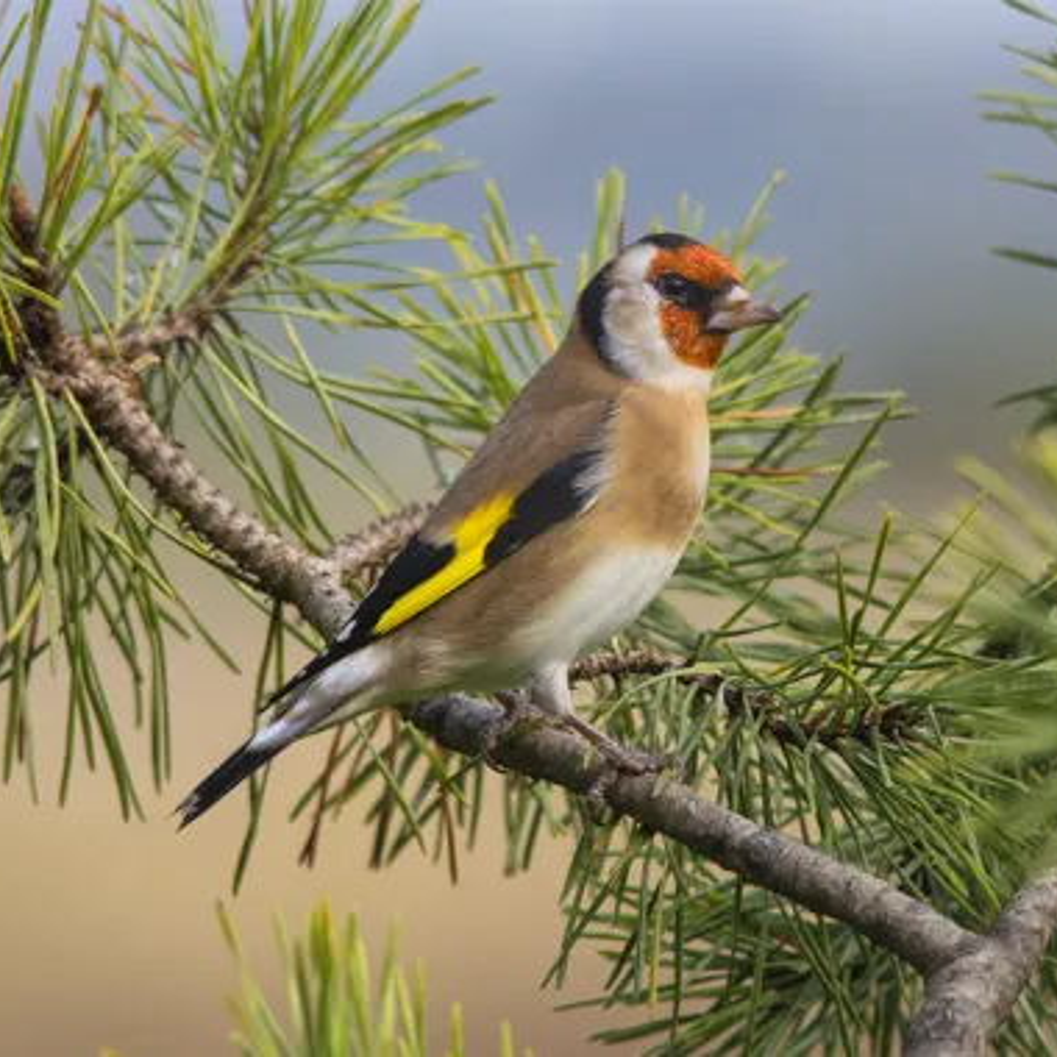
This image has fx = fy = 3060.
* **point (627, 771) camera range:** 37 cm
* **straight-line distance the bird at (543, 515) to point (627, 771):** 11 cm
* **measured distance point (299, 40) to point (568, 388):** 8 cm
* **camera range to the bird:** 48 cm
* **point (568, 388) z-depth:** 49 cm
